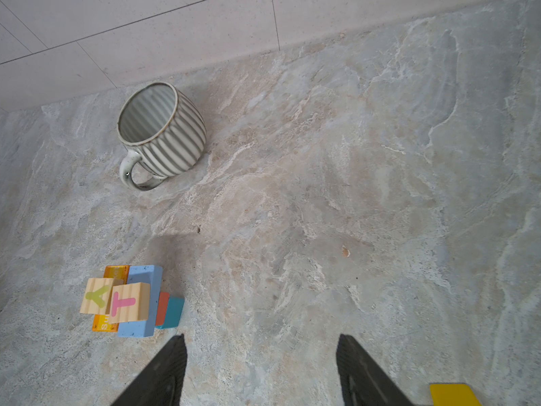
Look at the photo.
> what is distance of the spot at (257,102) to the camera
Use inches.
Approximately 14 in.
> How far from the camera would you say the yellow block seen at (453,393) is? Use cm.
Approximately 18 cm.
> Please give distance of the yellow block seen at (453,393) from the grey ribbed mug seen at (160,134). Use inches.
Approximately 14 in.
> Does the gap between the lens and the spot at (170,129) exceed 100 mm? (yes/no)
Yes.
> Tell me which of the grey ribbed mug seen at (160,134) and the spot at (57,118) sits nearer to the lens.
The grey ribbed mug seen at (160,134).
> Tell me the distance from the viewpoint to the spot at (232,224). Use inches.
Approximately 11 in.
